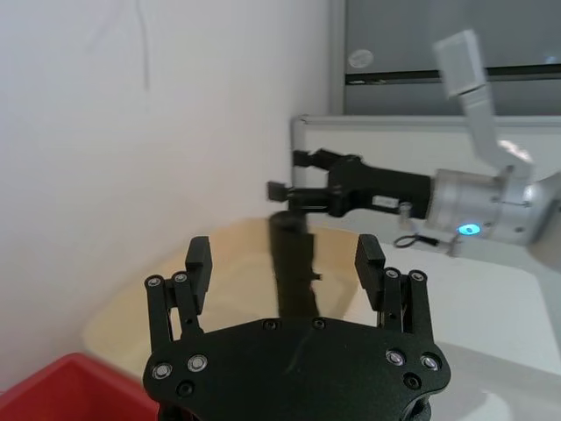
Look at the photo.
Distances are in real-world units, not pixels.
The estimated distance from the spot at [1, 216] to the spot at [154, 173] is 7.9 inches.
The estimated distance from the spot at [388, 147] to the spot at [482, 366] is 21.4 inches.
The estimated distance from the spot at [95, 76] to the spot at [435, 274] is 22.3 inches.
